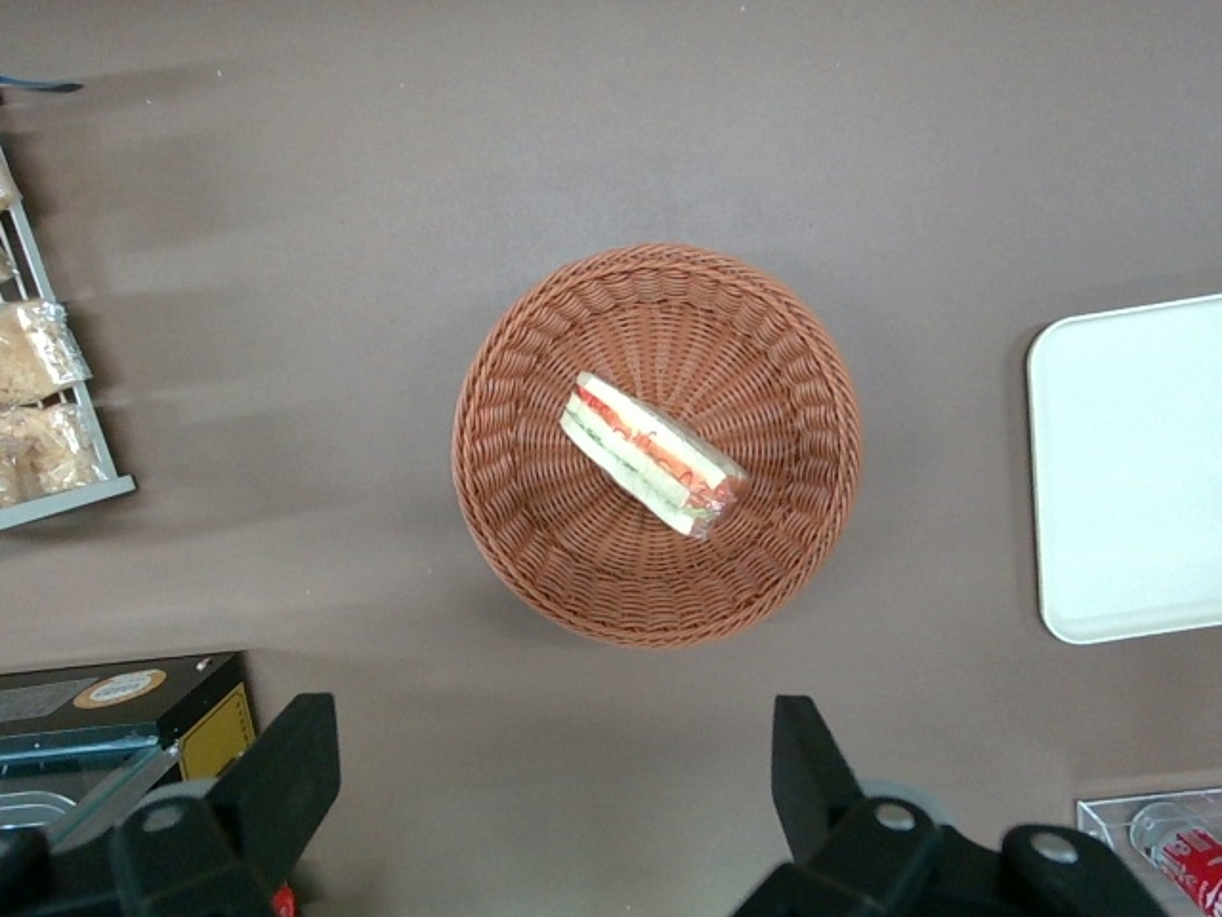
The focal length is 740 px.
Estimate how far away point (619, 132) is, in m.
0.54
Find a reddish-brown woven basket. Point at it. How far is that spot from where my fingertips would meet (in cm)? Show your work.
Where the fingertips would meet: at (561, 706), depth ≈ 16.3 cm
Reddish-brown woven basket: at (680, 325), depth ≈ 55.3 cm
Ahead = object depth - fingertip depth = 55.3 - 16.3 = 39.0 cm
Right of the fingertips ≈ 6.0 cm
Down from the fingertips ≈ -15.9 cm
Straight-line distance = √(ahead² + right² + down²) = √(39.0² + 6.0² + (-15.9)²) = 42.5 cm
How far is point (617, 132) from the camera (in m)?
0.54
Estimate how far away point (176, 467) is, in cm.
59.4
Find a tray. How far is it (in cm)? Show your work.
Location: (1127, 383)
Edge pixels: (1125, 310), (1125, 637)
Apparent size = 637 - 310 = 327 px
True size ≈ 26.4 cm
Depth = focal length × true size / apparent size = 740 × 26.4 / 327 = 59.7 cm
